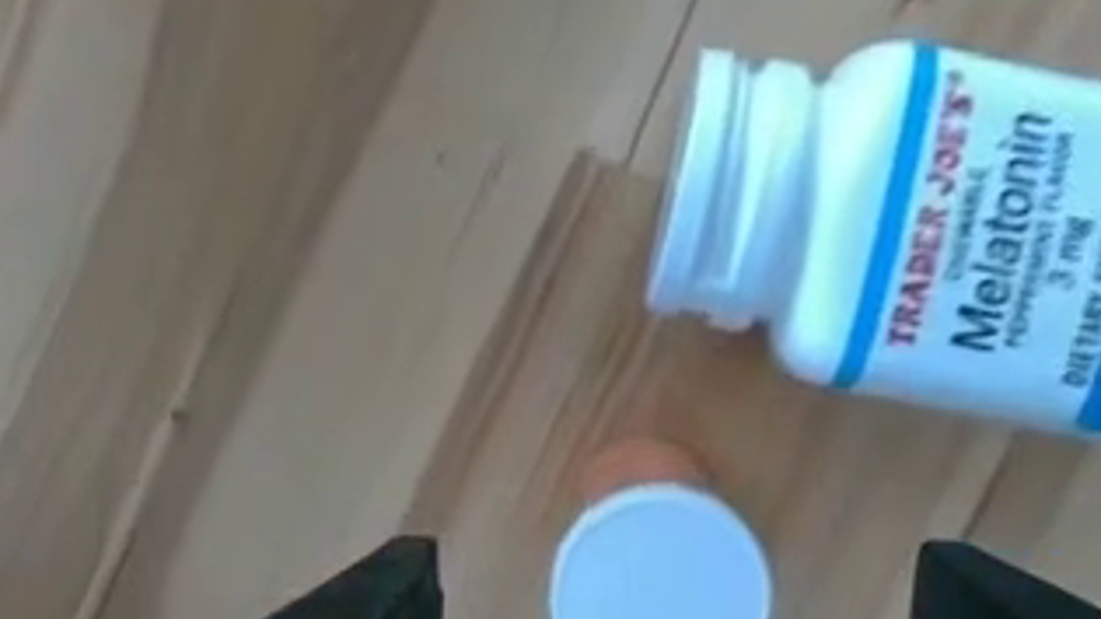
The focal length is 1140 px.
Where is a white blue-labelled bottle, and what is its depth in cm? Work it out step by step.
Position in the image: (990, 229)
Edges: (937, 402), (1008, 63)
Size in the image = √((1008 - 937)² + (402 - 63)²) = 346 px
Real size ≈ 4.5 cm
Distance from the camera = focal length · real size / size in the image = 1140 · 4.5 / 346 = 14.8 cm
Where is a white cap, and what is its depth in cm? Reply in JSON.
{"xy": [665, 564], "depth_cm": 14.7}
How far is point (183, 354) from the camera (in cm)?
19.1
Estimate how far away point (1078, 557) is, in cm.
19.4
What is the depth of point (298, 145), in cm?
18.6
